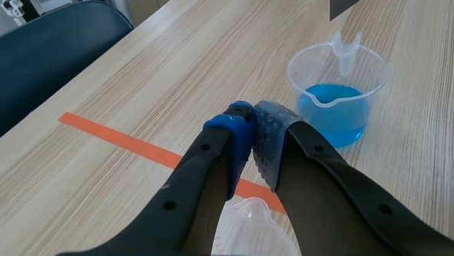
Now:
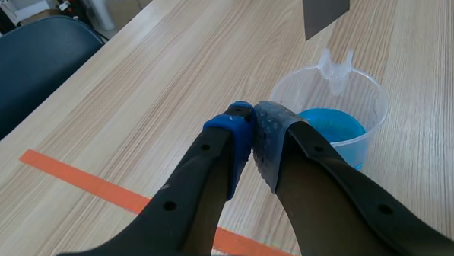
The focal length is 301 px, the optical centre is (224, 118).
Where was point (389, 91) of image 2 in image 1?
[392, 76]
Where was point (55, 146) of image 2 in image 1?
[90, 110]
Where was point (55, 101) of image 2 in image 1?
[89, 74]
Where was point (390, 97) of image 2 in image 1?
[392, 81]
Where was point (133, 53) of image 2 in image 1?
[161, 37]
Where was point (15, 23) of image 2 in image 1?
[40, 13]
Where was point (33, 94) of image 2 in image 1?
[68, 67]
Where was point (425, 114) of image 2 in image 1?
[422, 95]
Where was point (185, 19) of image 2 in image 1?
[209, 10]
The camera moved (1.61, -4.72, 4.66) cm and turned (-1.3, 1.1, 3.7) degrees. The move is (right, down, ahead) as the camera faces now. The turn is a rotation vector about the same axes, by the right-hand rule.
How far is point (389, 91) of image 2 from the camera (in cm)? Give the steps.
In image 1: (392, 76)
Lens distortion: small
Corrected for the turn = (392, 76) rotated by (1.3, -1.1, -3.7) degrees = (382, 59)
Shift in y = 59 - 91 = -32 px
Pixels from centre = 59 - 118 = -59 px
Depth = (focal length * move down - pixels from centre * move ahead) / shift = (301 * (-4.72) - (-59) * 4.66) / (-32) = (-1420.72 - (-274.94)) / (-32) = -1145.78 / (-32) = 35.8 cm
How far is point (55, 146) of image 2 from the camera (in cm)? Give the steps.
In image 1: (90, 110)
Lens distortion: small
Corrected for the turn = (90, 110) rotated by (1.3, -1.1, -3.7) degrees = (82, 112)
Shift in y = 112 - 146 = -34 px
Pixels from centre = 112 - 118 = -6 px
Depth = (focal length * move down - pixels from centre * move ahead) / shift = (301 * (-4.72) - (-6) * 4.66) / (-34) = (-1420.72 - (-27.96)) / (-34) = -1392.76 / (-34) = 41.0 cm
